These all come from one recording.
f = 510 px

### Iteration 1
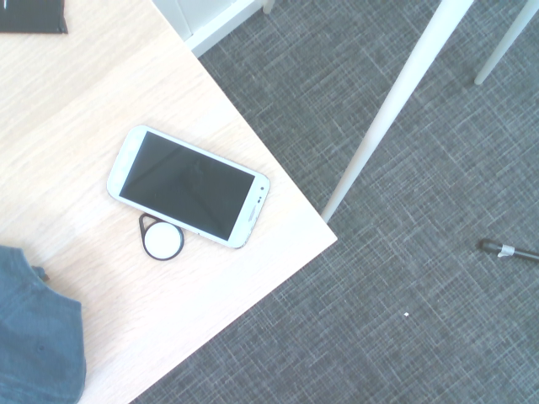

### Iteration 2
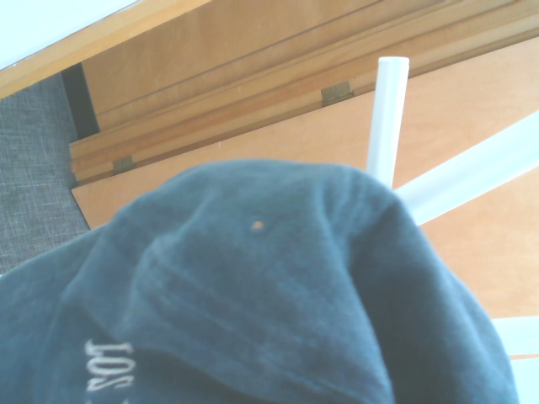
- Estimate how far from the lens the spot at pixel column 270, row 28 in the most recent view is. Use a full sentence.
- The depth of the spot at pixel column 270, row 28 in the most recent view is 165.5 cm.
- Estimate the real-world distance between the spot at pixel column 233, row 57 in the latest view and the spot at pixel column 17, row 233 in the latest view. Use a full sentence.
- The segment joining the spot at pixel column 233, row 57 in the latest view and the spot at pixel column 17, row 233 in the latest view has a length of 97.3 cm.
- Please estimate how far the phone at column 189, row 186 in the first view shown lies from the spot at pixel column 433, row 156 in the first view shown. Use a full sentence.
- The segment joining the phone at column 189, row 186 in the first view shown and the spot at pixel column 433, row 156 in the first view shown has a length of 81.6 cm.
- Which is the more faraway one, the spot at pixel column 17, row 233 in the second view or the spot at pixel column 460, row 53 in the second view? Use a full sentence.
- Of the spot at pixel column 17, row 233 in the second view and the spot at pixel column 460, row 53 in the second view, the more distant from the viewpoint is the spot at pixel column 17, row 233 in the second view.
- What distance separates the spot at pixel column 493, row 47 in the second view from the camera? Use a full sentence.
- The spot at pixel column 493, row 47 in the second view lies at roughly 137.0 cm from the camera.
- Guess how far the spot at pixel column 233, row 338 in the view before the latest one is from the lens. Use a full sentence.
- The spot at pixel column 233, row 338 in the view before the latest one is at a depth of 111.0 cm.
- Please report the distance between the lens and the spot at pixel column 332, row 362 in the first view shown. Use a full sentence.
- Measured from the camera, the spot at pixel column 332, row 362 in the first view shown is 110.7 cm away.
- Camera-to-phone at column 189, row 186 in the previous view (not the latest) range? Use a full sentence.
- The camera is separated from the phone at column 189, row 186 in the previous view (not the latest) by 43.9 cm.
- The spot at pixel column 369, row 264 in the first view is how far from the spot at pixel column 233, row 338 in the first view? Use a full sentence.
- A string stretched from the spot at pixel column 233, row 338 in the first view to the spot at pixel column 369, row 264 in the first view would measure 33.7 cm.
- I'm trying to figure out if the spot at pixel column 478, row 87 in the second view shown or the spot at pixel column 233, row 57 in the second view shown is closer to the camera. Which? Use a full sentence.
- Of the spot at pixel column 478, row 87 in the second view shown and the spot at pixel column 233, row 57 in the second view shown, nearest the camera position is the spot at pixel column 478, row 87 in the second view shown.
